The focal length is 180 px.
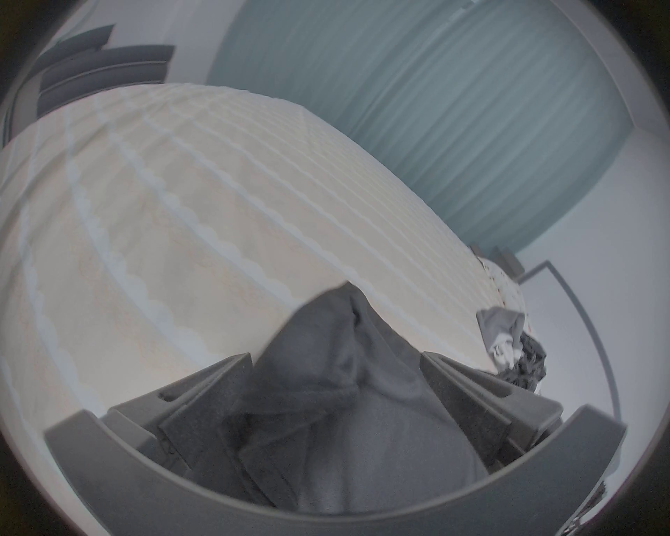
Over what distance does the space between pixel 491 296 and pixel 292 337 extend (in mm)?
950

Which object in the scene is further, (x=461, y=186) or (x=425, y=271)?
(x=461, y=186)

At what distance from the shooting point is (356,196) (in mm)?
376

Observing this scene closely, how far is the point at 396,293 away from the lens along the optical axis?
0.248m

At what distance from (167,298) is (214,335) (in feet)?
0.139

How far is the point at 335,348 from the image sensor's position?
139mm

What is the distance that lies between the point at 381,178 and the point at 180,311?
0.743 m

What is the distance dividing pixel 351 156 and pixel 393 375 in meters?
0.695

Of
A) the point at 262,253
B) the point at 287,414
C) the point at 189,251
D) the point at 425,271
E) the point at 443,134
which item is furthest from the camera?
the point at 443,134

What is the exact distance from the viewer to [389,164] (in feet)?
3.896

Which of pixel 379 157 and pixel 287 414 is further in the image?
pixel 379 157

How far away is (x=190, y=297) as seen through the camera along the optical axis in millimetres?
107

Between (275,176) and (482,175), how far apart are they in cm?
146.5

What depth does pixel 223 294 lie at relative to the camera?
122 millimetres

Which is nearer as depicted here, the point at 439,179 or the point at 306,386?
the point at 306,386

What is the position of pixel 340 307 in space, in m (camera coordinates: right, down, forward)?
(0.006, 0.037, 0.166)

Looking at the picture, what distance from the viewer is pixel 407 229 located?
44.7cm

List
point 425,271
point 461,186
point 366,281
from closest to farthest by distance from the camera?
point 366,281 → point 425,271 → point 461,186

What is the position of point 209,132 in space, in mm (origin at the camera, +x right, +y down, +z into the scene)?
(-211, -231, 225)

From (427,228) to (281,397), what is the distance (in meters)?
0.671

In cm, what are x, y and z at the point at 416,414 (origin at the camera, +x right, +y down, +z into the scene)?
(8.2, 14.7, 14.0)

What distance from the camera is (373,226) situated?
333mm

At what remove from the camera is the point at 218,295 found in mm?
120
